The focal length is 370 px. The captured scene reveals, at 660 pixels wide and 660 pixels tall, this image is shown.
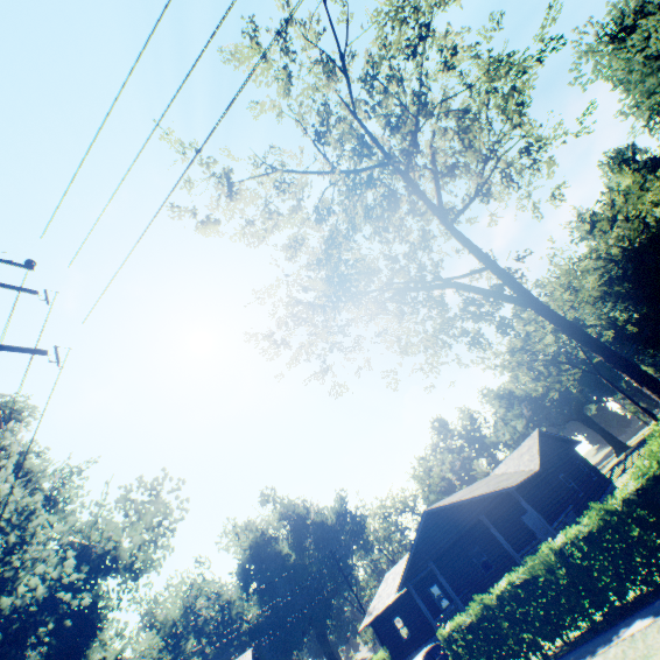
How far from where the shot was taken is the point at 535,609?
11.8 m

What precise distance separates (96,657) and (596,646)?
23035 millimetres

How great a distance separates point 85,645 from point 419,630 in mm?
23129

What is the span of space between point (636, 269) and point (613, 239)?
16.7ft

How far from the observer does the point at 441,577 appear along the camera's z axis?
22817 millimetres

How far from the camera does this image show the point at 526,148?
46.7ft

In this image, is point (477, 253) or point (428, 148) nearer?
point (477, 253)

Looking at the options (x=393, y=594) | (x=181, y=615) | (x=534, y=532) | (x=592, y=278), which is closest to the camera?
(x=534, y=532)

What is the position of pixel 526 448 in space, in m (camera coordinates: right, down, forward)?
(14.57, 8.74, 27.65)

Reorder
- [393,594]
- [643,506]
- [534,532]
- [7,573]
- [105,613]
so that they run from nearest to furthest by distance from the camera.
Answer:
[643,506]
[7,573]
[105,613]
[534,532]
[393,594]

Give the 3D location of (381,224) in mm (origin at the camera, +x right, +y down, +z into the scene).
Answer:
(2412, -4898, 17322)

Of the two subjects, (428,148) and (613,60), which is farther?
(613,60)

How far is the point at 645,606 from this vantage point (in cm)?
975

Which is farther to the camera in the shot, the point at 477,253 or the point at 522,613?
the point at 477,253

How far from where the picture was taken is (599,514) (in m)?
11.0

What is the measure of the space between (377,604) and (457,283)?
2932 cm

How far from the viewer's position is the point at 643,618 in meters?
9.30

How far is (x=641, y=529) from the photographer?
403 inches

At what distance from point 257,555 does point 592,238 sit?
286 ft

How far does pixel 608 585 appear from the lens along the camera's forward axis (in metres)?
10.6

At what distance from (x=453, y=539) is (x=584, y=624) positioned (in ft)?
35.6

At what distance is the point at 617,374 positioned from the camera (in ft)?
246

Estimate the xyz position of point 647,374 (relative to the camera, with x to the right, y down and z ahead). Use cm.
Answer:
(1101, 154, 1297)
